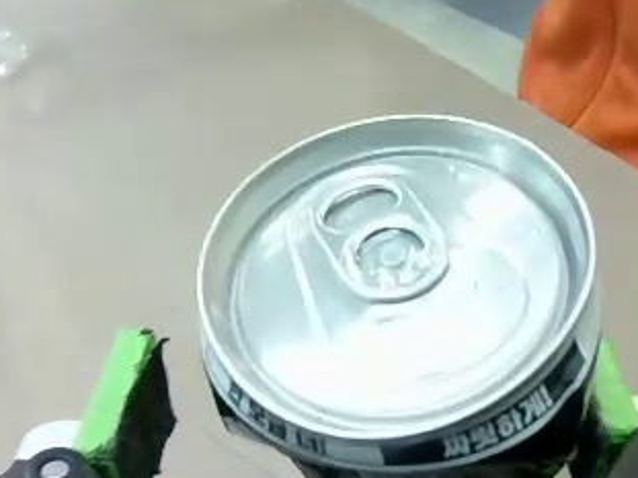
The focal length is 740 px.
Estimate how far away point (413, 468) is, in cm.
8.5
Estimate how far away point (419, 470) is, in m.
0.09
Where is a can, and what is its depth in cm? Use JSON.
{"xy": [401, 300], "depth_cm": 9.5}
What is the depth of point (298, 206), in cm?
10.9
